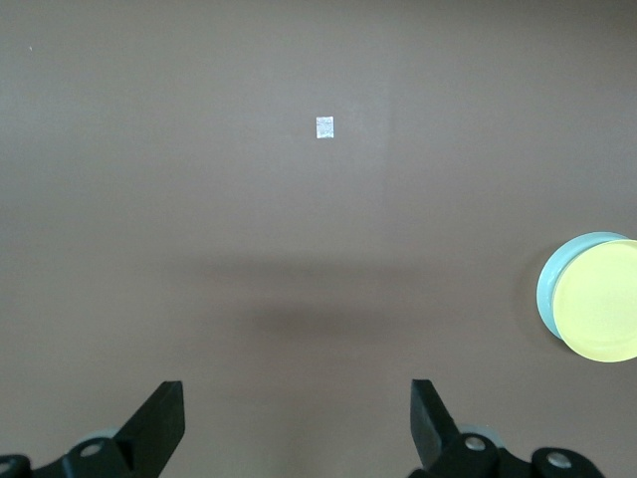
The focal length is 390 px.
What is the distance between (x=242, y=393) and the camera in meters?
0.615

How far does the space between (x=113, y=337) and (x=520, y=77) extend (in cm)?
71.7

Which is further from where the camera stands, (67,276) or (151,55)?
(67,276)

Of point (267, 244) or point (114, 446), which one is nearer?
point (114, 446)

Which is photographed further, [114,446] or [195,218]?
[195,218]

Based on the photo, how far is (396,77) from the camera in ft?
1.762

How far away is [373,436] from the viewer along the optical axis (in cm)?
62.5

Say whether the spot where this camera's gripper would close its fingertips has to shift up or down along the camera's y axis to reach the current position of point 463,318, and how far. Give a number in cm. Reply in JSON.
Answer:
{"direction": "down", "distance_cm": 5.3}

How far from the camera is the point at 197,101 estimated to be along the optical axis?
544 millimetres

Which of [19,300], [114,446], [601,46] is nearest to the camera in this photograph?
[114,446]

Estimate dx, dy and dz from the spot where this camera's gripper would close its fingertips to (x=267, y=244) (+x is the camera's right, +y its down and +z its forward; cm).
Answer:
(-7.1, -6.1, 41.2)

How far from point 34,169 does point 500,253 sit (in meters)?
0.701

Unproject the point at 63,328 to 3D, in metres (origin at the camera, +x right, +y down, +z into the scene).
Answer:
(-0.405, 0.133, 0.599)

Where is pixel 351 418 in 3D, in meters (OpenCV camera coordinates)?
(0.049, 0.283, 0.621)

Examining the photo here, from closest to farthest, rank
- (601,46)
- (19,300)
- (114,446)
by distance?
(114,446), (601,46), (19,300)

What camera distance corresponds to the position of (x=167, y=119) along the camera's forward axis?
1.798ft

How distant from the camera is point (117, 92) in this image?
543 mm

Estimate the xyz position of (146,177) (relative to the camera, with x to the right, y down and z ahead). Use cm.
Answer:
(-25.6, -9.6, 56.2)

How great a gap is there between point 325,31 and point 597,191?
0.456 m

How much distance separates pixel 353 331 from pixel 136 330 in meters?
0.338

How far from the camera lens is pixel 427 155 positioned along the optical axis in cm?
55.4

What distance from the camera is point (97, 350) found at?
60.4 cm

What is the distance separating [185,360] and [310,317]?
210 mm

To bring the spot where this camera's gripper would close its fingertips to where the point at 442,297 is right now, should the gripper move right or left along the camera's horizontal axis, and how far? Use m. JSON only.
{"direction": "right", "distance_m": 0.195}

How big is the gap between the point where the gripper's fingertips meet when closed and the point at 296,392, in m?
0.484

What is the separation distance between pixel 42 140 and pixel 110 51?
16.4 centimetres

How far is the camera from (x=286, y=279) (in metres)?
0.585
